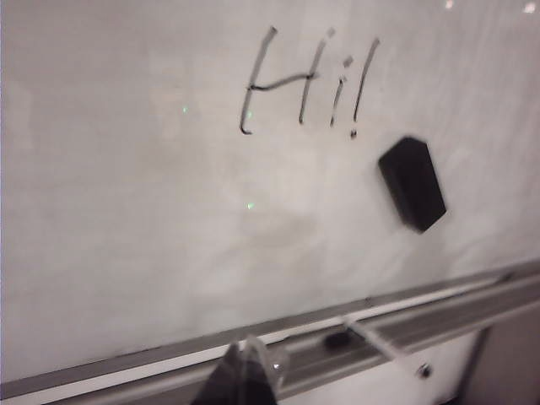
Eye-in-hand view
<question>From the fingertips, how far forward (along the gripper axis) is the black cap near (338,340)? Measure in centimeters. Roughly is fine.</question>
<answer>28 centimeters</answer>
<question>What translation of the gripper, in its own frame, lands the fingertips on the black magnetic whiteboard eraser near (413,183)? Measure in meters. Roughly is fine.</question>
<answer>Right: 0.16 meters, down: 0.12 meters and forward: 0.34 meters</answer>
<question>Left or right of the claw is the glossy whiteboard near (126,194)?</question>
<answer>Left</answer>
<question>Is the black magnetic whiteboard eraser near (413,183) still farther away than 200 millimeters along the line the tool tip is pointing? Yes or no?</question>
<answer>Yes</answer>
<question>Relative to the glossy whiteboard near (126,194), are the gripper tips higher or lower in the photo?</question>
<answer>Lower</answer>
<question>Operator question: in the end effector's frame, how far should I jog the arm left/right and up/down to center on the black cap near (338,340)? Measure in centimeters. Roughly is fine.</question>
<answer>Right: 9 centimeters and down: 31 centimeters</answer>
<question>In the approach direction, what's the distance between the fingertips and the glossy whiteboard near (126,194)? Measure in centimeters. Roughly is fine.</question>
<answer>22 centimeters</answer>
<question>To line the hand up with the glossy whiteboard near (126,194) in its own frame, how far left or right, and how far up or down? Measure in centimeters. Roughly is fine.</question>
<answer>Left: 12 centimeters and down: 7 centimeters</answer>
